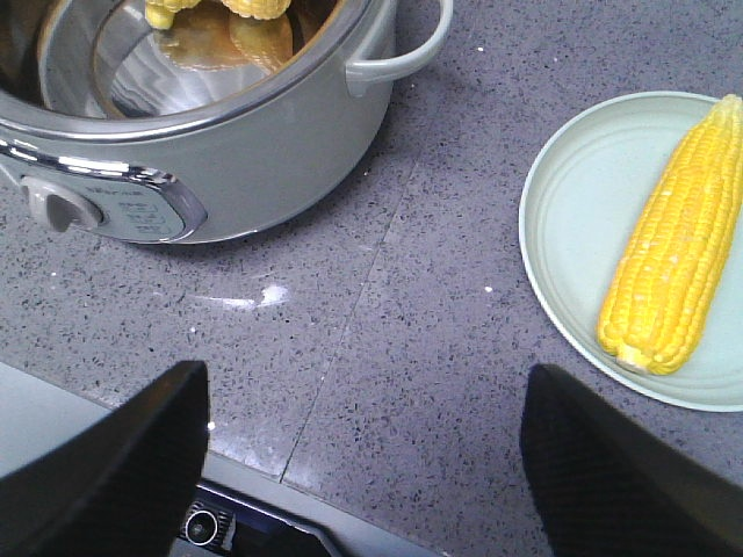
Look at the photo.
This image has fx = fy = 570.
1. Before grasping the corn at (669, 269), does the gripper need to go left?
No
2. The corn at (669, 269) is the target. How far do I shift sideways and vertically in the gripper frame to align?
Right: 15.7 cm and down: 4.4 cm
